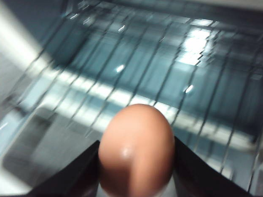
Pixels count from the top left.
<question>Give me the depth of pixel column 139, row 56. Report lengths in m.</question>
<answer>0.27</answer>
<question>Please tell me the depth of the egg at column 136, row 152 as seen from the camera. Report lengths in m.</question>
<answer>0.09</answer>
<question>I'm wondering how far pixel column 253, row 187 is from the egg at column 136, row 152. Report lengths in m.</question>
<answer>0.17</answer>
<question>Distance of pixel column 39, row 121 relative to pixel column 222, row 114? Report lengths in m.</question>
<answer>0.25</answer>
